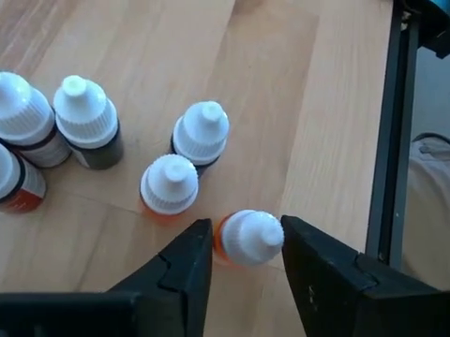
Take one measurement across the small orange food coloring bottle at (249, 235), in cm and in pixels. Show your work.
Actual span ≈ 1.6 cm
Edge pixels: (249, 210), (249, 265)
Span in the image = 265 - 210 = 55 px
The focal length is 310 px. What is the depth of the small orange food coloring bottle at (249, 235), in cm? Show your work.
Depth = focal length × actual span / span in the image = 310 × 1.6 / 55 = 9.0 cm
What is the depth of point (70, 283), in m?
0.107
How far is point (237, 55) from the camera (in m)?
0.149
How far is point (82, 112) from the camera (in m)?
0.082
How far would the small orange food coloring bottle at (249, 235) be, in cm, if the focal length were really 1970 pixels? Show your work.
Depth = focal length × actual span / span in the image = 1970 × 1.6 / 55 = 57.3 cm
